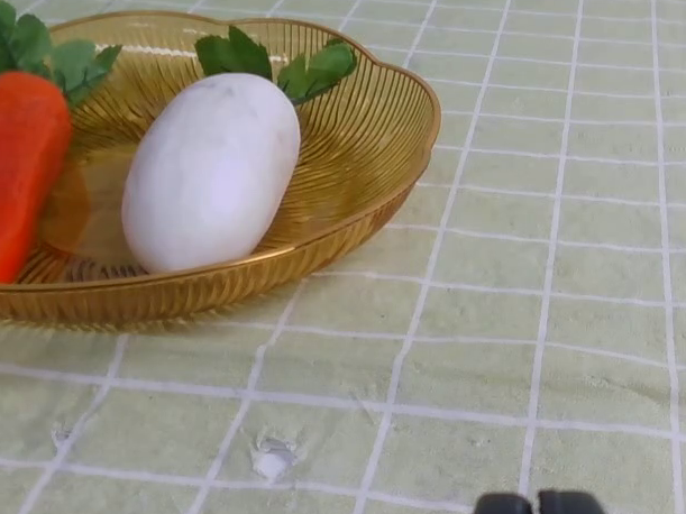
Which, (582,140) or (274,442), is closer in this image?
(274,442)

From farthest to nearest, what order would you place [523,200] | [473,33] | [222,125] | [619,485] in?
[473,33], [523,200], [222,125], [619,485]

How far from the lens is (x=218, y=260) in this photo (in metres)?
0.389

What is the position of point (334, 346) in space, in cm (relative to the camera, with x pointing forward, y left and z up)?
(37.2, 0.3, -3.2)

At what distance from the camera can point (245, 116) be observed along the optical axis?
42.6 cm

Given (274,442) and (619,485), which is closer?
(619,485)

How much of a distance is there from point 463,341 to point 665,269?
0.098 meters

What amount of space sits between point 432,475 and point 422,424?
0.023 meters

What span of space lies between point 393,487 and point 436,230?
0.503 feet

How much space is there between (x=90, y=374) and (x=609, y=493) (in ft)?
0.595

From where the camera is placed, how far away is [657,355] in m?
0.356

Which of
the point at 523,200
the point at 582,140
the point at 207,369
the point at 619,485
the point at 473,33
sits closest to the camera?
the point at 619,485

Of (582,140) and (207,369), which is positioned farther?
(582,140)

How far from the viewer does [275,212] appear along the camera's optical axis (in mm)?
424

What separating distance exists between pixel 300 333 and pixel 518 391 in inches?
3.32

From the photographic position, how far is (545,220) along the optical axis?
1.447 feet

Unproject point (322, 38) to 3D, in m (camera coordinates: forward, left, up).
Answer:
(0.517, 0.009, 0.108)

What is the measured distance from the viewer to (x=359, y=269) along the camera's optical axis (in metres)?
0.414

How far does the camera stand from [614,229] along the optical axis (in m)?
0.431

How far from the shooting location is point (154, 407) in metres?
0.350

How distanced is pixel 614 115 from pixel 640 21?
142 millimetres

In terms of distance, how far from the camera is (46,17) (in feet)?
2.182

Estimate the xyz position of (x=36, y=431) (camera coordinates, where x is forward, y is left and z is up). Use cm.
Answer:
(34.5, 9.7, -5.6)
